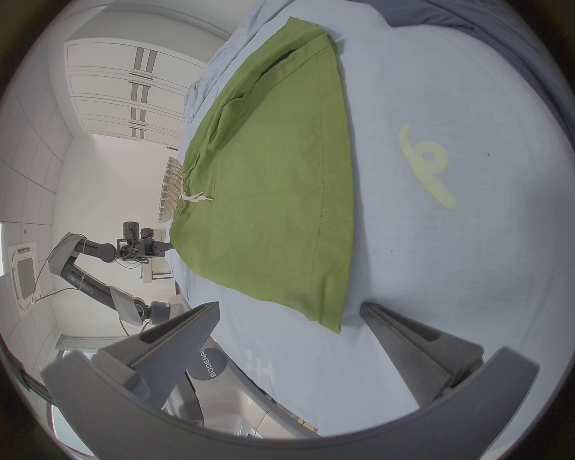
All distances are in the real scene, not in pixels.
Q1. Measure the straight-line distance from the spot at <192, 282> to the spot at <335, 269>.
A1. I'd say 357mm.

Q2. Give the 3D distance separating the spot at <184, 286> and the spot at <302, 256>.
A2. Around 432mm.

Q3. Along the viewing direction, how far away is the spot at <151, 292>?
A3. The spot at <151, 292> sits about 2418mm away.

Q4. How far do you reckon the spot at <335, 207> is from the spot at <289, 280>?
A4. Close to 64mm.

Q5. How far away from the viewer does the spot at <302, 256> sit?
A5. The spot at <302, 256> sits about 109mm away.

